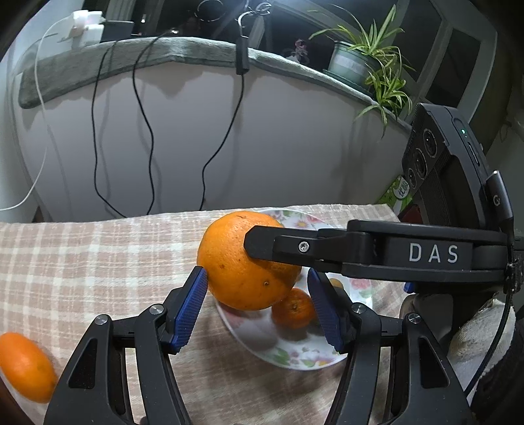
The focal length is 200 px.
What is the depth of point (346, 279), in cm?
21.2
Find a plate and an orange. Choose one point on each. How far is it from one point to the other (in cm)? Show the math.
Plate: pixel (304, 348), depth ≈ 14.5 cm
Orange: pixel (242, 282), depth ≈ 10.9 cm
Difference in the image plane ≈ 9.3 cm
Depth difference = 14.5 - 10.9 = 3.6 cm
Straight-line distance = √(difference in the image plane² + depth difference²) = √(9.3² + 3.6²) = 10.0 cm
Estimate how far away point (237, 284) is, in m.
0.11
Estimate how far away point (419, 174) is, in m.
0.10
